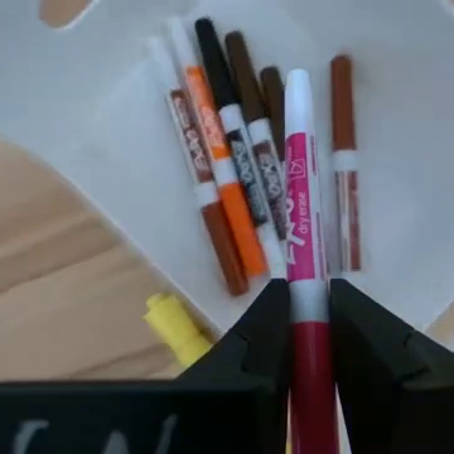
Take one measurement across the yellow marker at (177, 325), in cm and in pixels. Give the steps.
Actual size ≈ 1.7 cm
Opposite edges: (161, 338), (188, 317)
Size in pixels = √((188 − 161)² + (338 − 317)²) = 34 px
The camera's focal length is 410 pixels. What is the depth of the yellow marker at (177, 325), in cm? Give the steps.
Depth = focal length × actual size / size in pixels = 410 × 1.7 / 34 = 20.5 cm
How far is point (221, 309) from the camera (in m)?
0.212
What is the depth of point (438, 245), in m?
0.211
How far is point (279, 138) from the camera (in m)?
0.204
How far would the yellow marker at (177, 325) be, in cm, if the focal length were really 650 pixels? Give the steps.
Depth = focal length × actual size / size in pixels = 650 × 1.7 / 34 = 32.5 cm
